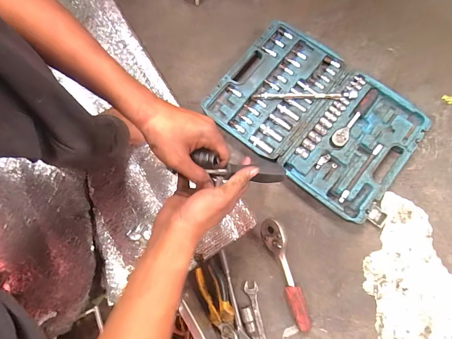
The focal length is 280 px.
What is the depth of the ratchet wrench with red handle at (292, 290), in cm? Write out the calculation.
Opposite edges: (267, 218), (305, 332)
True span: about 21.6 cm
Apparent span = sqrt((305 - 267)^2 + (332 - 218)^2) = 120 px
Distance = focal length * true span / apparent span = 280 * 21.6 / 120 = 50.4 cm
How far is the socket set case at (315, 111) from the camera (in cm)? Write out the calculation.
Opposite edges: (238, 60), (396, 177)
True span: about 41.6 cm
Apparent span = sqrt((396 - 238)^2 + (177 - 60)^2) = 197 px
Distance = focal length * true span / apparent span = 280 * 41.6 / 197 = 59.1 cm
